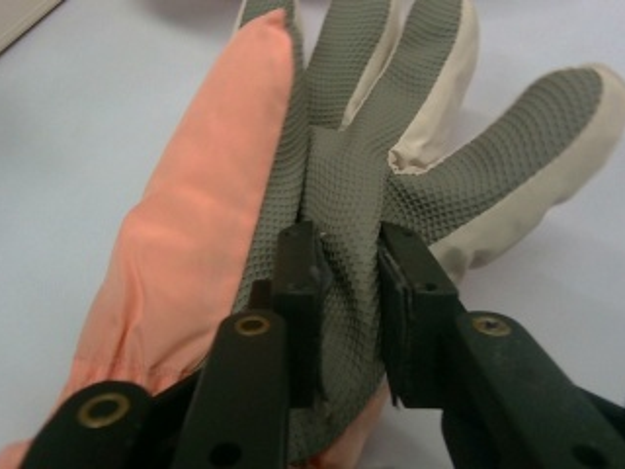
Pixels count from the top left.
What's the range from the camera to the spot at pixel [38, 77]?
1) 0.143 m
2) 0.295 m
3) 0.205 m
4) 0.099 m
3) 0.205 m

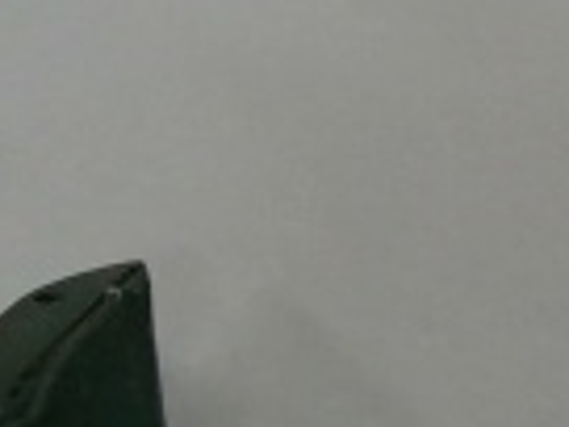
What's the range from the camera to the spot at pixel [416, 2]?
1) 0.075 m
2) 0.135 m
2) 0.135 m

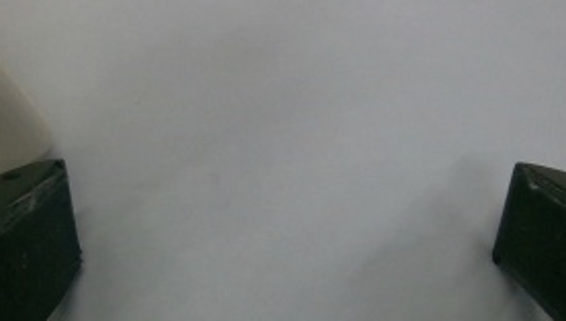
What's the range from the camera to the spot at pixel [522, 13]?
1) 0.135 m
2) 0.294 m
1) 0.135 m

